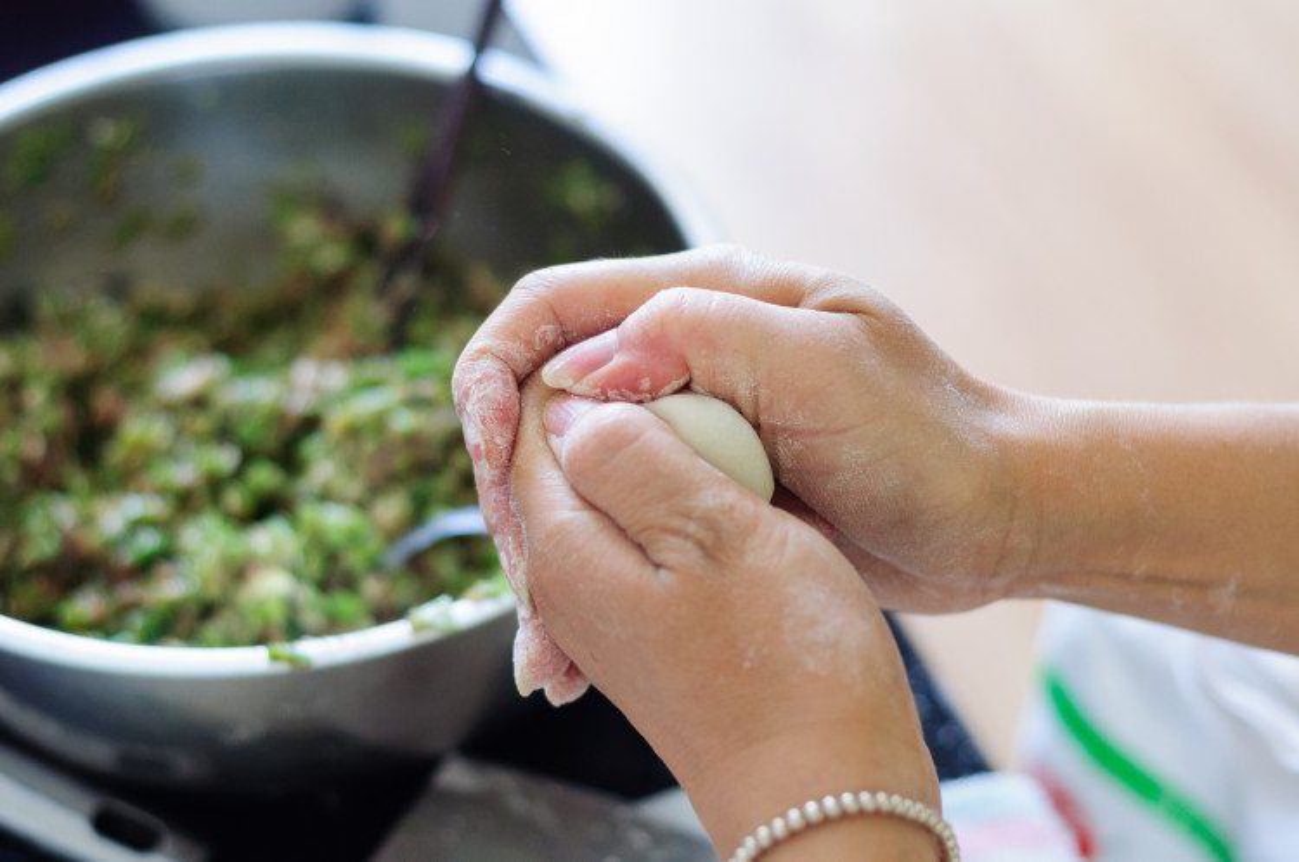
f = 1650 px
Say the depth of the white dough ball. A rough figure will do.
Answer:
That's 0.40m.
